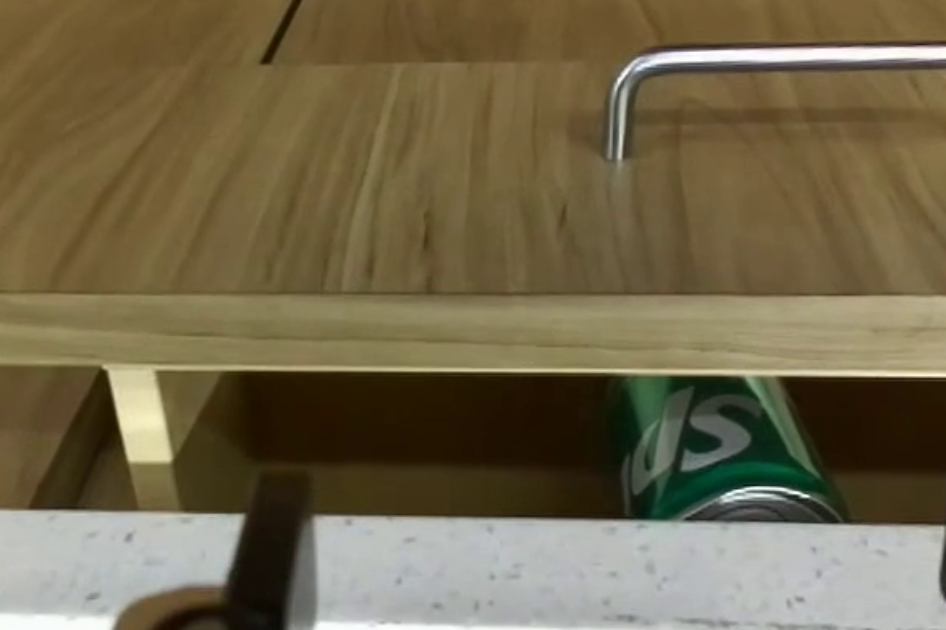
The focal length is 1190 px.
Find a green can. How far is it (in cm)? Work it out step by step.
Pixel: (717, 461)
Endpoints: (610, 449), (812, 449)
Apparent span = 812 − 610 = 202 px
Real span ≈ 6.3 cm
Depth = focal length × real span / apparent span = 1190 × 6.3 / 202 = 37.1 cm
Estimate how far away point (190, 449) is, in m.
0.331
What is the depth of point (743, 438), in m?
0.374
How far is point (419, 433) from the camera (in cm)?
40.4
